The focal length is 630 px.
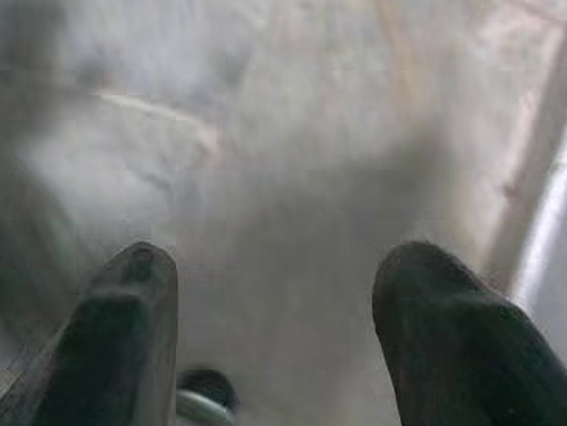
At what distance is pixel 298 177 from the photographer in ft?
2.182

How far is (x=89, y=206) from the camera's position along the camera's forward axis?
0.642 meters

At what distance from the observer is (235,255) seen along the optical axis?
655 mm

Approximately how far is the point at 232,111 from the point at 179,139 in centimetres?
6.3

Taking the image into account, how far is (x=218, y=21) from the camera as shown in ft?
2.195

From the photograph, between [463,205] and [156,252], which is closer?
[156,252]

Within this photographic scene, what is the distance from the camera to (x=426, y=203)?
675 mm

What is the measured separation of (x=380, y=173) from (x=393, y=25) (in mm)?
157

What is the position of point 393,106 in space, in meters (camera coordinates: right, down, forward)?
(0.113, -0.110, 0.679)

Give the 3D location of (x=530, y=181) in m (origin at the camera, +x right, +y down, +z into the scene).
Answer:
(0.245, -0.030, 0.658)

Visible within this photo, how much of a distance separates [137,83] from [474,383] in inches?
24.88

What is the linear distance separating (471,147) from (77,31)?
0.430 m

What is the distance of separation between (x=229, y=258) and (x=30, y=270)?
0.207 metres

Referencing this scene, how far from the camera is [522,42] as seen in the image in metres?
0.695

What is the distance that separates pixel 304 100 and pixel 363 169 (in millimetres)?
95

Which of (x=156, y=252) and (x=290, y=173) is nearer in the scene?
(x=156, y=252)

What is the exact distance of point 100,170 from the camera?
2.120ft

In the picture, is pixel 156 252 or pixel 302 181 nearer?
pixel 156 252

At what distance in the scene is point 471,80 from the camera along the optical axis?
68.8 centimetres

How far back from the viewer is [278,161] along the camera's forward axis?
66.4 cm

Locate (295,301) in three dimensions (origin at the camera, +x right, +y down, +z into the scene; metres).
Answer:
(0.011, 0.093, 0.656)
